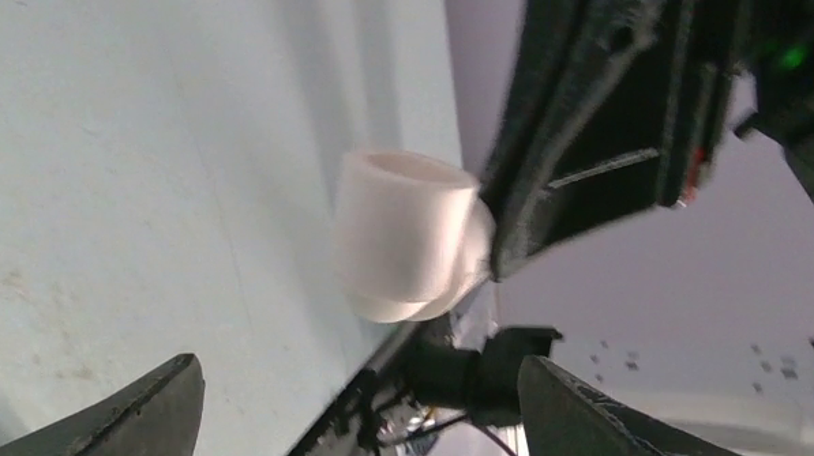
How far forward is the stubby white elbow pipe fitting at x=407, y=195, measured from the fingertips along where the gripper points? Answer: 2.6 centimeters
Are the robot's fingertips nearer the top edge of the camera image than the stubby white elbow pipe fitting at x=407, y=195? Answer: no
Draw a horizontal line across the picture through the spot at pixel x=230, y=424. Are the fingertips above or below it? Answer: above
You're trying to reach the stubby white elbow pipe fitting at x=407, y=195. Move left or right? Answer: right
